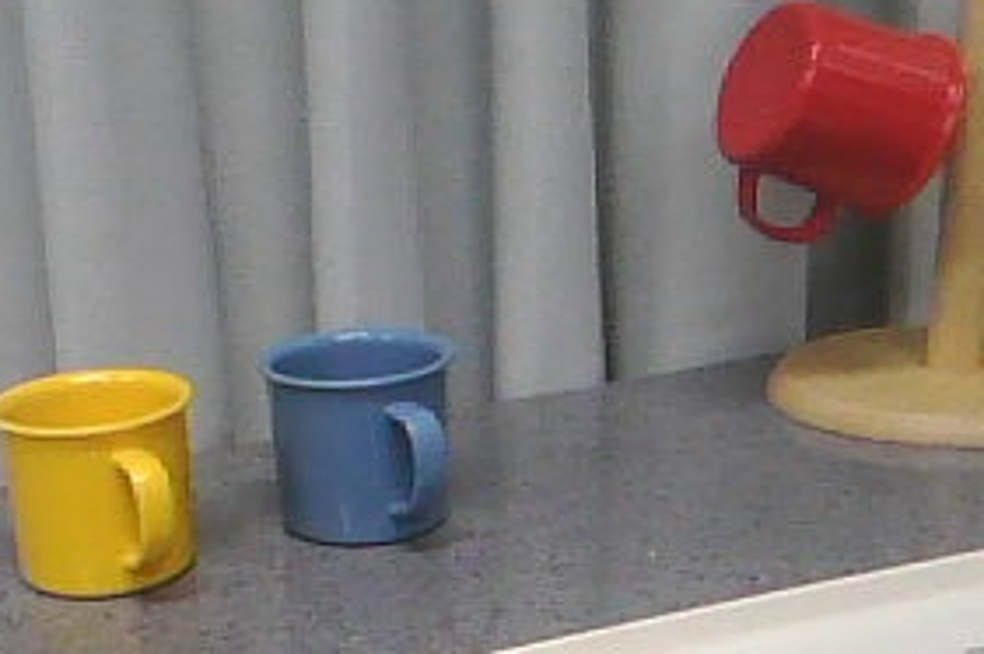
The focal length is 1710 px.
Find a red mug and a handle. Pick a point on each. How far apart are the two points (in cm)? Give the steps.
Red mug: at (842, 103), depth ≈ 66.9 cm
Handle: at (810, 225), depth ≈ 71.9 cm
Gap across the image ≈ 3.7 cm
Depth gap = 71.9 − 66.9 = 5.0 cm
Total distance = √(gap across the image² + depth gap²) = √(3.7² + 5.0²) = 6.2 cm
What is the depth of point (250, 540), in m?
0.68
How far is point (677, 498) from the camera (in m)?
0.68
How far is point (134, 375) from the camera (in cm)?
66.4
